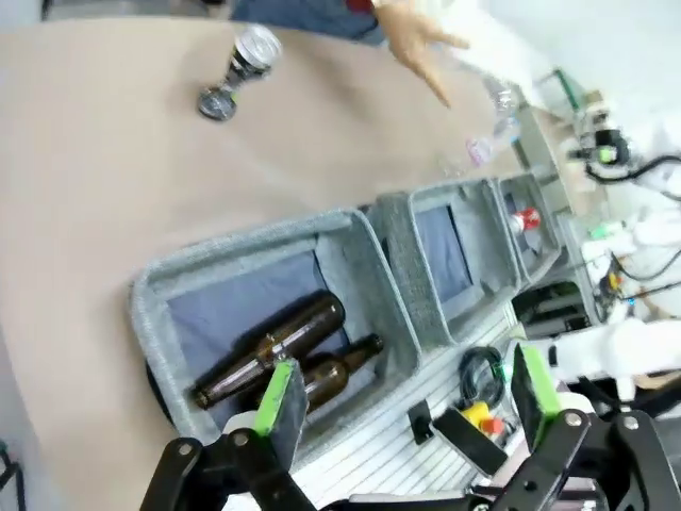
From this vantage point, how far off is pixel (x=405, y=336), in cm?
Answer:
About 47.7 cm.
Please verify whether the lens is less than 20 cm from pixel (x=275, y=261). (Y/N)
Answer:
N.
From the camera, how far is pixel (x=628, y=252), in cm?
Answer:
About 157.7 cm.
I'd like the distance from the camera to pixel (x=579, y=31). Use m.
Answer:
About 2.306 m.
